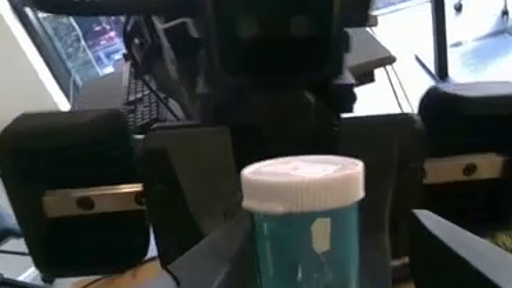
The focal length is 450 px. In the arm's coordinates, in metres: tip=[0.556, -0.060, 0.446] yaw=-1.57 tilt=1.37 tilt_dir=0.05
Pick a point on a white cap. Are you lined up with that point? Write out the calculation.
White cap: pixel (305, 183)
Where the gripper would land, going straight down: (341, 229)
Error right in the image ≈ -0.004 m
Error up in the image ≈ -0.010 m (measured in the arm's xy plane; from this camera angle, the point appears above the landing spot)
Image right, in the arm's axes = (cos(yaw), sin(yaw)) = (cos(-1.57), sin(-1.57)) = (0.001, -1.000)
Image up, in the arm's axes = (-sin(yaw), cos(yaw)) = (1.000, 0.001)
Move = error right × image right + error up × image up = -0.004 × (0.001, -1.000) + (-0.010) × (1.000, 0.001) = (-0.010, 0.004) m
Goal = tip + move = (0.556, -0.060) + (-0.010, 0.004) = (0.546, -0.056) m
Distance to move = √((-0.010)² + 0.004²) = 0.011 m
Lined up (within 0.02 m)? 0.011 < 0.02, so yes
